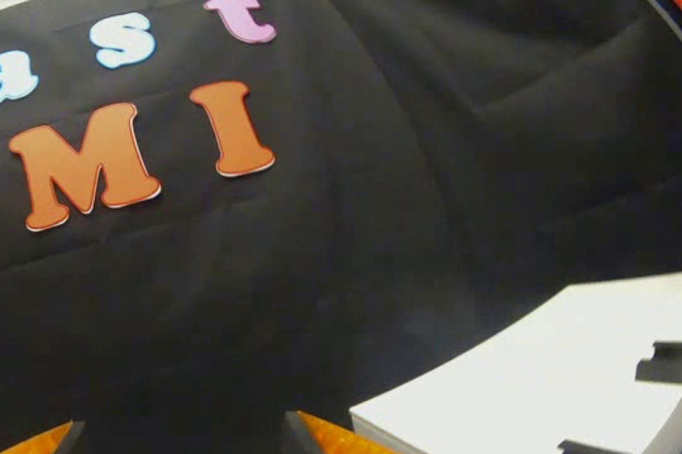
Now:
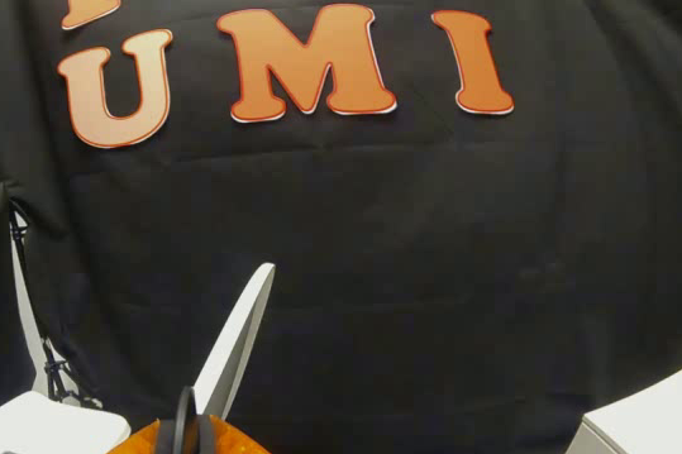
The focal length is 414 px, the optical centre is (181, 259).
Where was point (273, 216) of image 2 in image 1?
[77, 305]
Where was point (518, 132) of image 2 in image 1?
[283, 180]
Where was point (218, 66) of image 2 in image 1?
[13, 184]
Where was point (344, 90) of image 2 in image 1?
[114, 185]
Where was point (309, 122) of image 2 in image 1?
[89, 220]
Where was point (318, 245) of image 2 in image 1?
[121, 322]
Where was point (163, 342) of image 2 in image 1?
[23, 428]
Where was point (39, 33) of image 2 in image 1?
out of view
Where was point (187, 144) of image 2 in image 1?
out of view
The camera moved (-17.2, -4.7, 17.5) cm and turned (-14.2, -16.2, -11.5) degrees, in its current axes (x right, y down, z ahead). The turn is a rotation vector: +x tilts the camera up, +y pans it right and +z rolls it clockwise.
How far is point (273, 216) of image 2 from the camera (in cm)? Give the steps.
Same point in image 1: (77, 305)
Lens distortion: too large to triangulate
Depth ≈ 93.0 cm
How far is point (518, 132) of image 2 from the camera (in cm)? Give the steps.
Same point in image 1: (283, 180)
Lens distortion: too large to triangulate
Depth ≈ 68.0 cm
